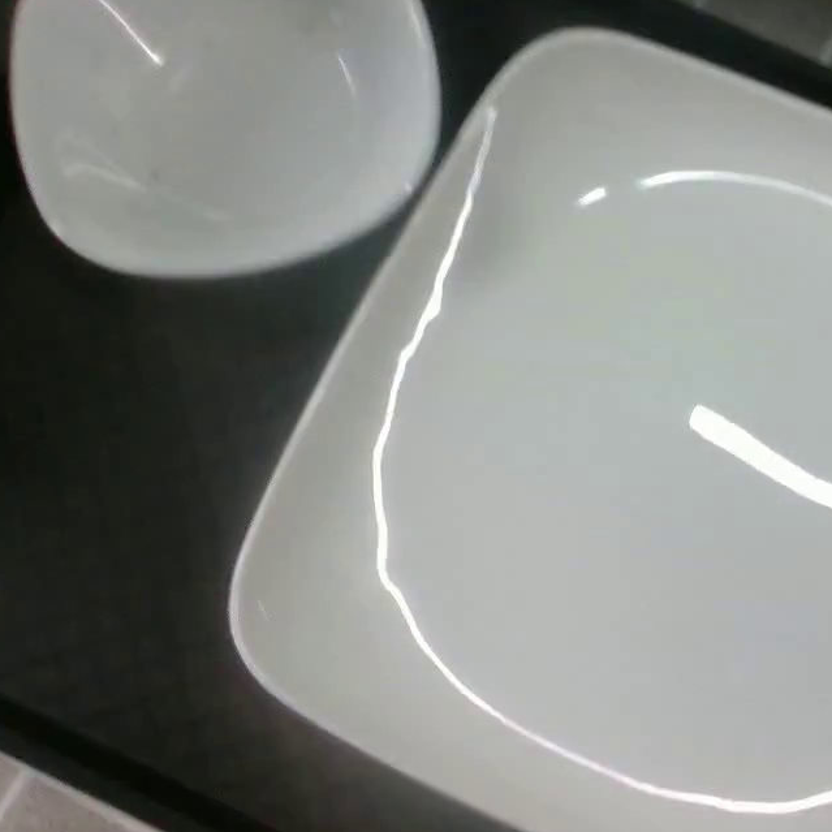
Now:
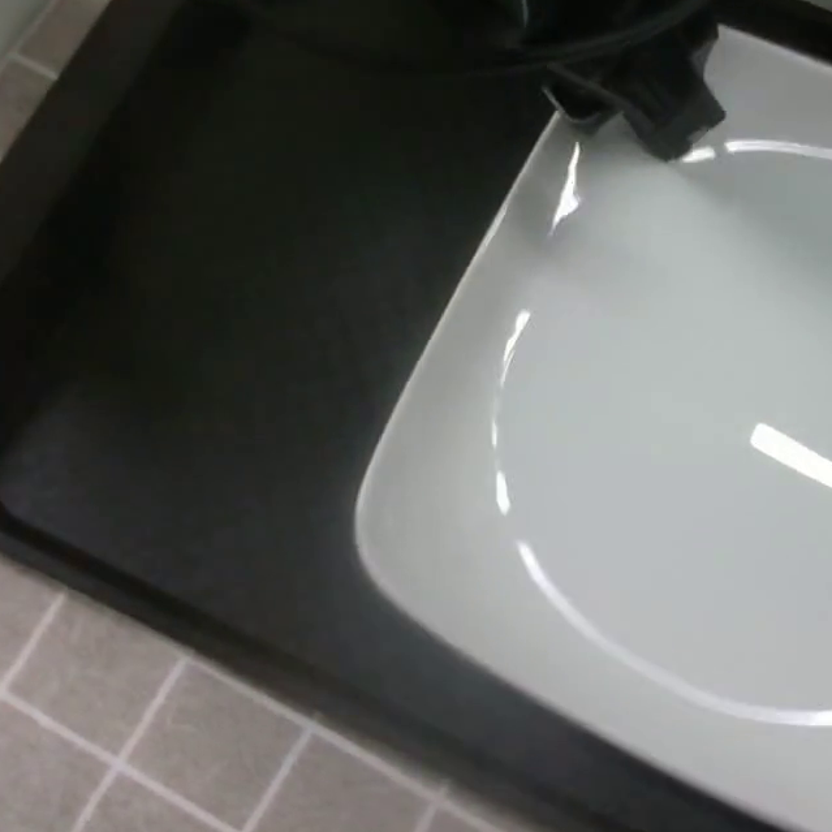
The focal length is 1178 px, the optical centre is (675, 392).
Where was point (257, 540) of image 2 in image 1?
[112, 637]
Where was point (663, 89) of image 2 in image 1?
moved
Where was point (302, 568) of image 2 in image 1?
[164, 670]
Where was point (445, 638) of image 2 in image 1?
[328, 756]
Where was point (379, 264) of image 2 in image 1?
[262, 316]
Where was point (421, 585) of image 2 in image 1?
[301, 694]
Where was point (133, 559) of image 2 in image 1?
out of view
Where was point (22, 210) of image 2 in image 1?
out of view
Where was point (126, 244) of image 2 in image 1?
out of view
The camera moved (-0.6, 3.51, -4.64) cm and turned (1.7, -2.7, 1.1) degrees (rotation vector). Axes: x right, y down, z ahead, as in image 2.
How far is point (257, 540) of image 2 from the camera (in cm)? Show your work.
Same point in image 1: (112, 637)
Lens distortion: small
Corrected for the turn = (112, 637) rotated by (-1.7, 2.7, -1.1) degrees = (180, 678)
Parallax in y = 678 − 540 = 138 px
Pixels from centre = 678 − 392 = 286 px
Depth = (focal length × move down − pixels from centre × move ahead) / parallax = (1178 × 3.51 − 286 × (-4.64)) / 138 = (4134.78 − (-1327.04)) / 138 = 5461.82 / 138 = 39.6 cm
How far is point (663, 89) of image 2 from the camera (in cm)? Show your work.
Same point in image 1: it moved, so can't triangulate
Depth by eye ≈ 37.5 cm
